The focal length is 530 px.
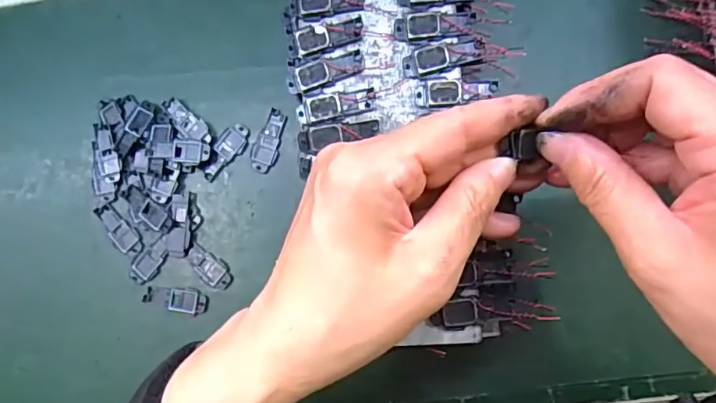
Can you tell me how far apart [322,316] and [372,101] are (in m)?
0.125

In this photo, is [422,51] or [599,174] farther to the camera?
[422,51]

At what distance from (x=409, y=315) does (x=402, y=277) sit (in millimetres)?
14

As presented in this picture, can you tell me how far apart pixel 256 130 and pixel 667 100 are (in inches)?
9.08

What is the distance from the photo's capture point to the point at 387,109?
0.267 meters

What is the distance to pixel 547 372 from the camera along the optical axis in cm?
30.5

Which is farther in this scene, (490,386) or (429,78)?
(490,386)

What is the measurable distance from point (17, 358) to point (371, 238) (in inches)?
11.10

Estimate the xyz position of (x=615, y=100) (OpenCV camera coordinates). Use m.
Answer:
(0.090, -0.035, 0.185)

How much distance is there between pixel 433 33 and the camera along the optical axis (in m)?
0.264

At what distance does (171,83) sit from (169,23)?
4.2cm

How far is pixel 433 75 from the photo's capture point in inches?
10.34

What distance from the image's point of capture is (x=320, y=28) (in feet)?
0.886

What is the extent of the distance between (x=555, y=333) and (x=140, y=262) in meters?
0.256

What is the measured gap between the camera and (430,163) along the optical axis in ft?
0.622

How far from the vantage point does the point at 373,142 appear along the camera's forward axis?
0.185 m

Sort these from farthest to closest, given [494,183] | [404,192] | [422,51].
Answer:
1. [422,51]
2. [494,183]
3. [404,192]

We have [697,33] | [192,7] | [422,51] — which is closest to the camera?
[422,51]

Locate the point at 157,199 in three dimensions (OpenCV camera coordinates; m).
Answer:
(-0.125, -0.001, 0.332)

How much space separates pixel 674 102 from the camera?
0.172 metres

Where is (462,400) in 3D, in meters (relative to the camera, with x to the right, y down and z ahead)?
(0.061, 0.115, 0.308)

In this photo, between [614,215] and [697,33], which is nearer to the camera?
[614,215]

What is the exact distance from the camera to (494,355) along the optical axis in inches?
12.26
